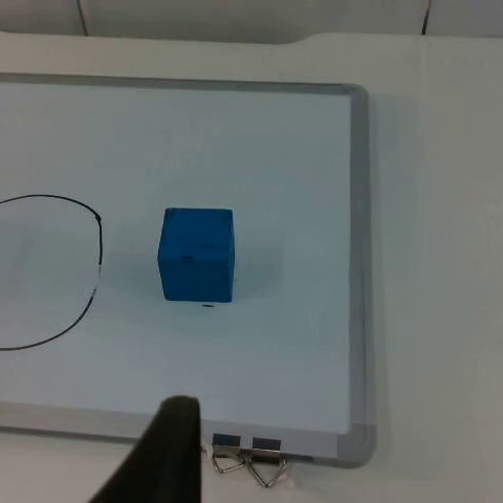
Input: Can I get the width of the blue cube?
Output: 0.051 m.
